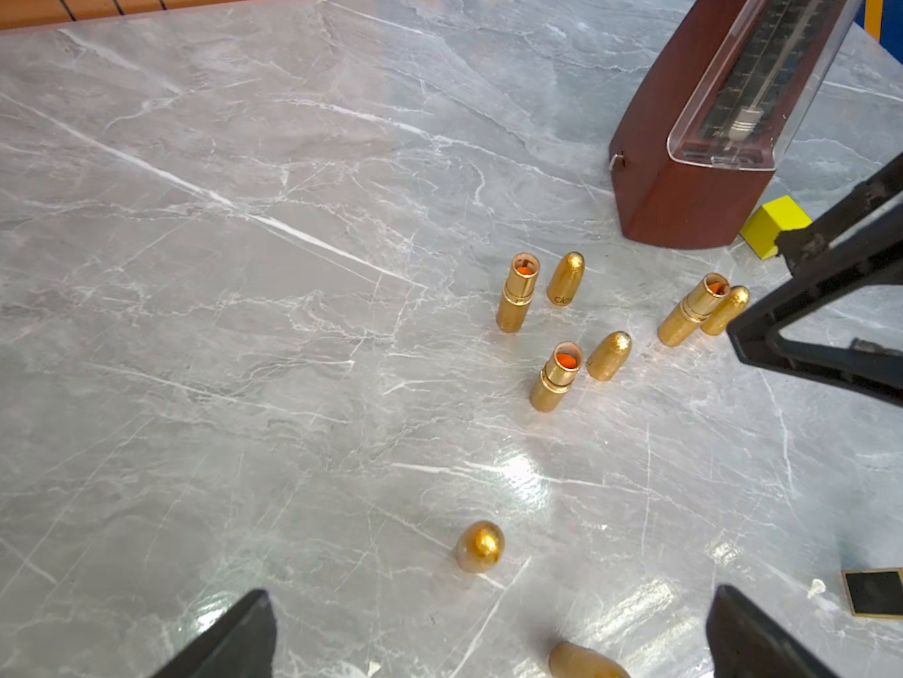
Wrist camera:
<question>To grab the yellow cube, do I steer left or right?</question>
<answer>Easy: right.</answer>
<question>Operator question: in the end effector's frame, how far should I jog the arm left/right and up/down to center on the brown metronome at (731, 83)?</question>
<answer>Move 141 mm to the right and 105 mm up.</answer>
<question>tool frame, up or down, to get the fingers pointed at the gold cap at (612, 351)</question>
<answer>In gripper coordinates, pointing straight at the gold cap at (612, 351) requires the gripper to move down.</answer>
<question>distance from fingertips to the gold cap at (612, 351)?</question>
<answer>About 195 mm.</answer>
